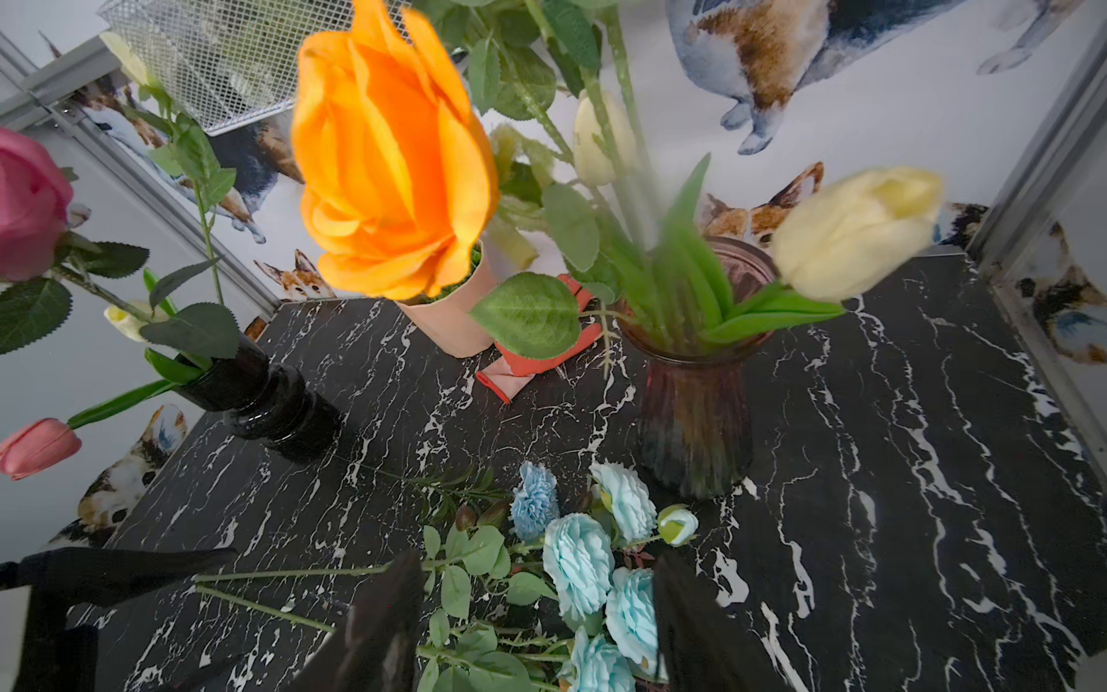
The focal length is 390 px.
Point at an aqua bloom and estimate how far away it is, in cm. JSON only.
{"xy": [578, 560], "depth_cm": 29.8}
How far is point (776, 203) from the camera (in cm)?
47.7
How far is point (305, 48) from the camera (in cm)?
10.4
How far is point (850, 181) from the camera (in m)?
0.114
